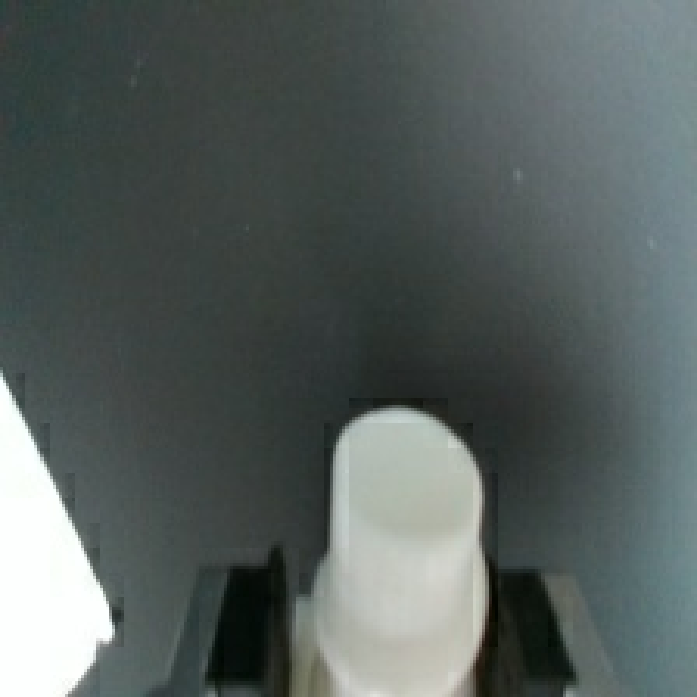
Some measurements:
real distance the point at column 359, row 312 to the point at column 533, row 465:
0.041 m
real distance the point at column 574, row 79 to the point at column 259, row 116:
0.061 m
real distance the point at column 514, row 216 to the point at column 32, row 238:
0.104 m
the point at column 574, row 79 distance from viewpoint:
0.094 m
the point at column 533, row 465 camera depth:
0.103 m
the point at column 259, row 116 depth (from camera):
0.101 m
the point at column 359, row 312 z distance from camera:
0.103 m
